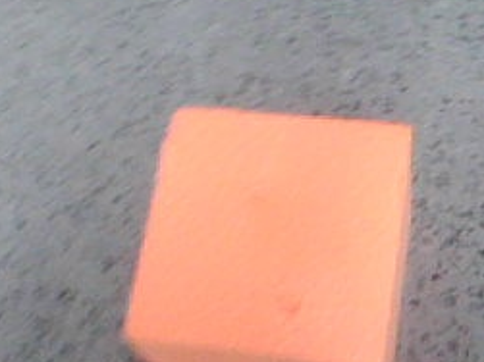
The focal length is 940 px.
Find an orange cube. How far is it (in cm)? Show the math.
Position in the image: (270, 272)
Endpoints: (143, 245), (401, 275)
Span in the image = sqrt((401 - 143)^2 + (275 - 245)^2) = 260 px
Physical span ≈ 6.0 cm
Depth = focal length * physical span / span in the image = 940 * 6.0 / 260 = 21.7 cm
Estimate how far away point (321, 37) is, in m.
0.310
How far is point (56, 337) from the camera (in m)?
0.288
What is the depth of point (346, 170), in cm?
22.0
